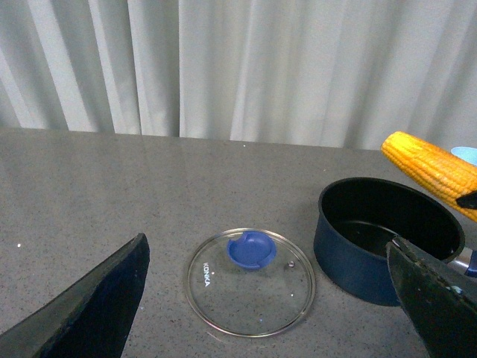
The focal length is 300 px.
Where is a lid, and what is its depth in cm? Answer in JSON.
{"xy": [250, 279], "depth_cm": 38.5}
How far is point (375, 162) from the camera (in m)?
0.665
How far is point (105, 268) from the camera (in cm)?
8.0
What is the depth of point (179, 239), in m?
0.447
